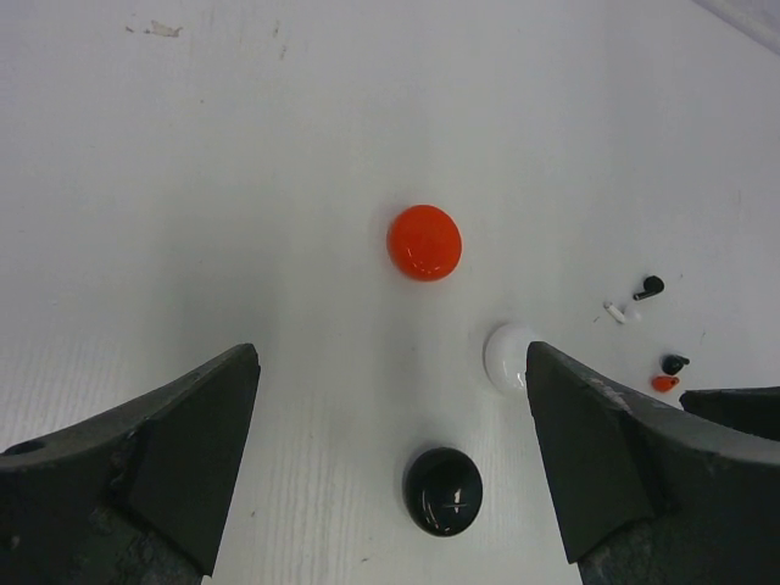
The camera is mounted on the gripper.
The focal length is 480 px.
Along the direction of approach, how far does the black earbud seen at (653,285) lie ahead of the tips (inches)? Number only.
7

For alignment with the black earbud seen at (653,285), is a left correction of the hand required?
No.

